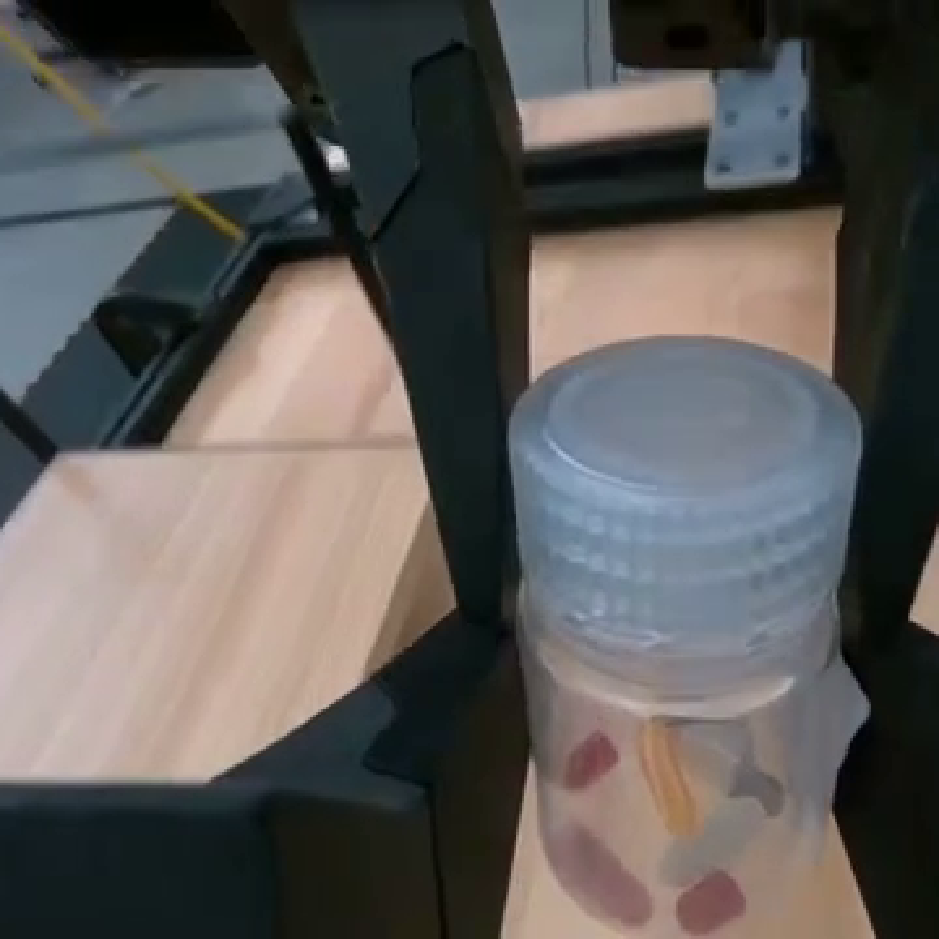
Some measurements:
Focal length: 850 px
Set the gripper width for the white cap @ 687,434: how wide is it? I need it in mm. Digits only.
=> 30
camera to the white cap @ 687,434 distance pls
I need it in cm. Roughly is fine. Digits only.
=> 8
